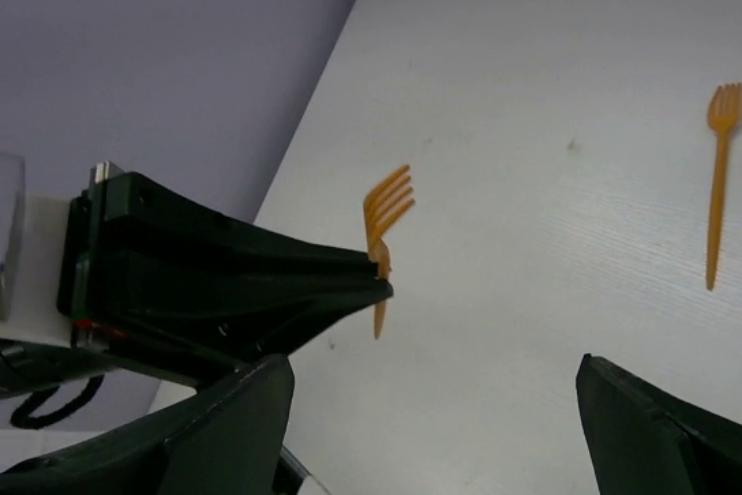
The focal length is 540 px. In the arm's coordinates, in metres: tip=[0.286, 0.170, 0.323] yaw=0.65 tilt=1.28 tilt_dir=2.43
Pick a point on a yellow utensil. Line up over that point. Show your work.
Yellow utensil: pixel (726, 108)
Spot straight below the gripper: (692, 443)
Gap right in the picture ≈ 0.071 m
Gap up in the picture ≈ 0.257 m
Picture right, in the arm's axes = (cos(yaw), sin(yaw)) = (cos(0.65), sin(0.65)) = (0.796, 0.605)
Picture up, in the arm's axes = (-sin(yaw), cos(yaw)) = (-0.605, 0.796)
Move = gap right × picture right + gap up × picture up = 0.071 × (0.796, 0.605) + 0.257 × (-0.605, 0.796) = (-0.099, 0.248) m
Target = tip + move = (0.286, 0.170) + (-0.099, 0.248) = (0.187, 0.418) m
Distance to move = √((-0.099)² + 0.248²) = 0.267 m
Lined up before the move (within 0.02 m)? 0.267 ≥ 0.02, so no
